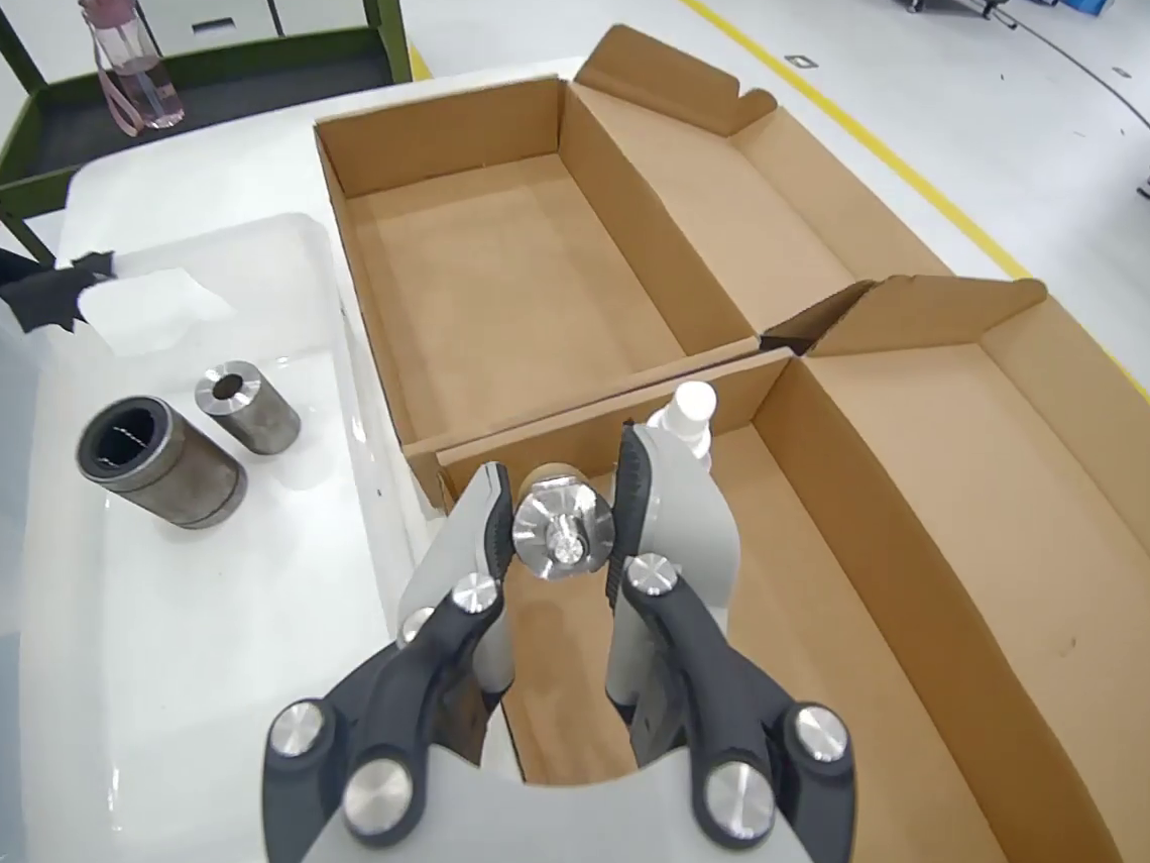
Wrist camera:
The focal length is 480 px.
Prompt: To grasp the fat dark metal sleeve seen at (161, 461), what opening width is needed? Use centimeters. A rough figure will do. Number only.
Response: 5

